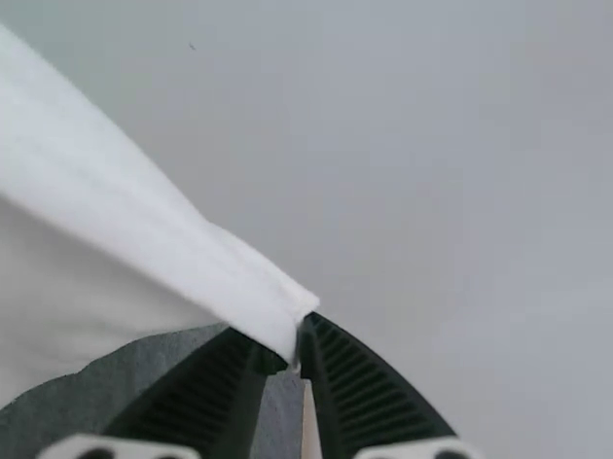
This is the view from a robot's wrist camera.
[request] How far is point x=381, y=14 from me, looking through this camera?
[reply] roughly 27.3 centimetres
[request] dist point x=241, y=354 to point x=381, y=14?
[reply] roughly 24.4 centimetres
[request] Compute the depth of point x=139, y=410 in camera coordinates.
[reply] roughly 8.2 centimetres
[request] Could you estimate how far point x=348, y=377 is from the camera?
[reply] roughly 9.4 centimetres
[request] Would you say point x=178, y=403 sits under 10 centimetres away from the camera?
[reply] yes
